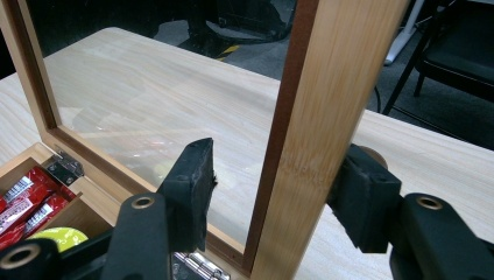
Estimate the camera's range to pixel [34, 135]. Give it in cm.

32.6cm

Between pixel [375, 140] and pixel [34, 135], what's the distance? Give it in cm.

42.4cm

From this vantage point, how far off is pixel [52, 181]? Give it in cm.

20.9cm

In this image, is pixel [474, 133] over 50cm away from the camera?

yep

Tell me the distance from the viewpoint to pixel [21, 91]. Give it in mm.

390mm

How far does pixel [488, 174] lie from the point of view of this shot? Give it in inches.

9.8in

